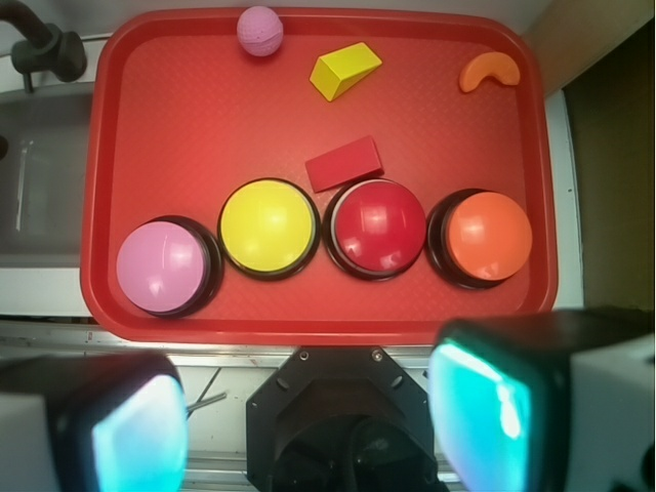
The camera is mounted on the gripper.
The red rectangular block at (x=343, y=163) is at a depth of 291 millimeters.
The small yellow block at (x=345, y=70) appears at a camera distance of 293 millimeters.
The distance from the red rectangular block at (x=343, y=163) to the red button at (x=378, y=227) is 66 millimeters.
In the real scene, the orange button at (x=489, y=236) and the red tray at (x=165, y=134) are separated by 298 millimeters, point to point.
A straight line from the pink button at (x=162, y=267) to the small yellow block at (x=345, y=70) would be 228 millimeters long.
